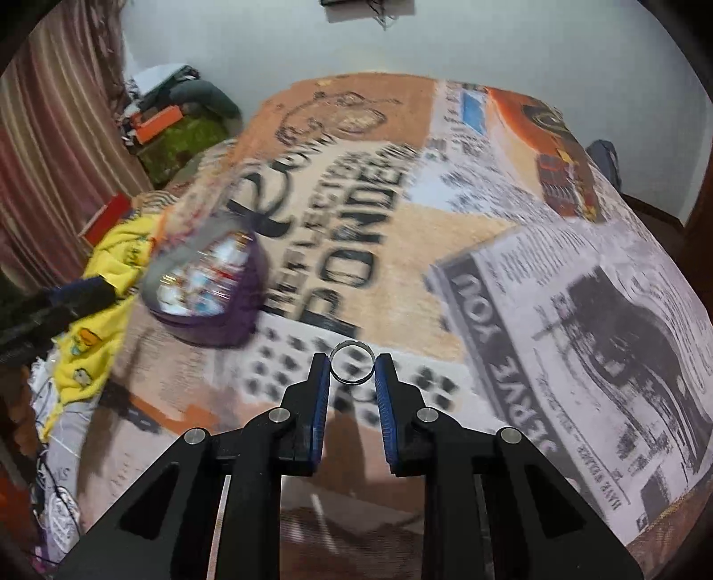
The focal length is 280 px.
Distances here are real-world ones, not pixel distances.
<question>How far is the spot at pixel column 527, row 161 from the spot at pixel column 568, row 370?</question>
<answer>37.6 cm</answer>
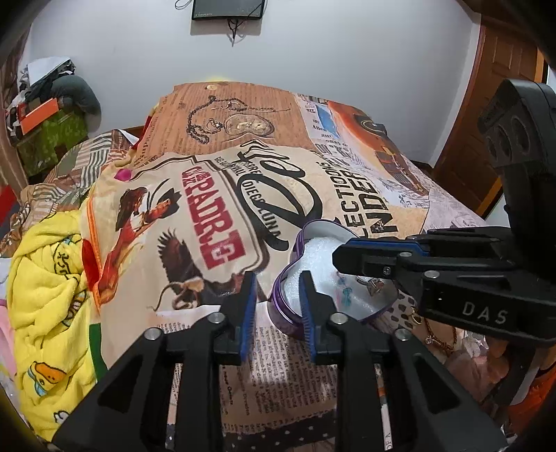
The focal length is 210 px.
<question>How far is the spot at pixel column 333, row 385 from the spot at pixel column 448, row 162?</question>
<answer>230.0 cm</answer>
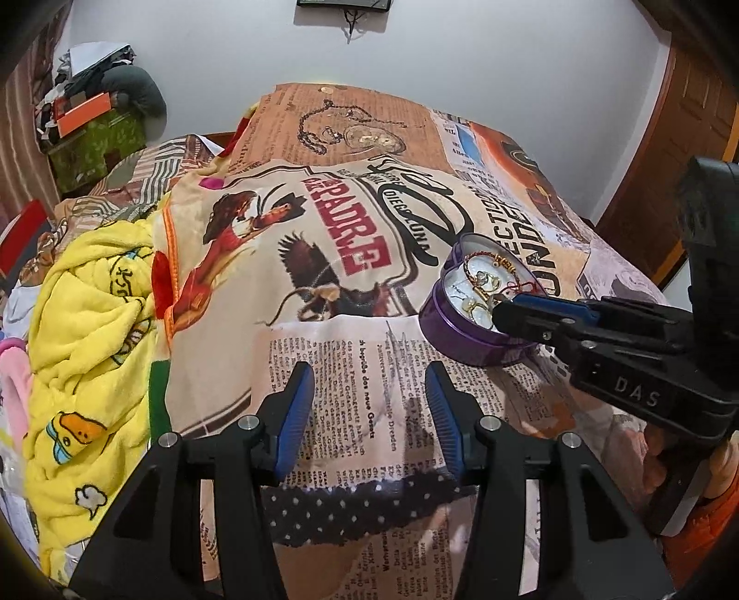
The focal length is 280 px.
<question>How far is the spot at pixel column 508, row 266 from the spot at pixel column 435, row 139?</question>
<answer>49.2 cm</answer>
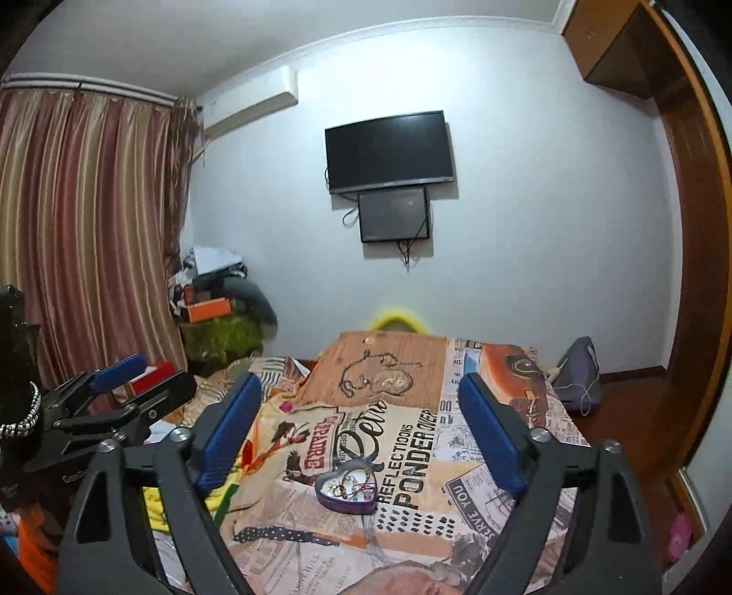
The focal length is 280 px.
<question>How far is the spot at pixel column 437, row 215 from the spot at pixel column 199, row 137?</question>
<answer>213.1 cm</answer>
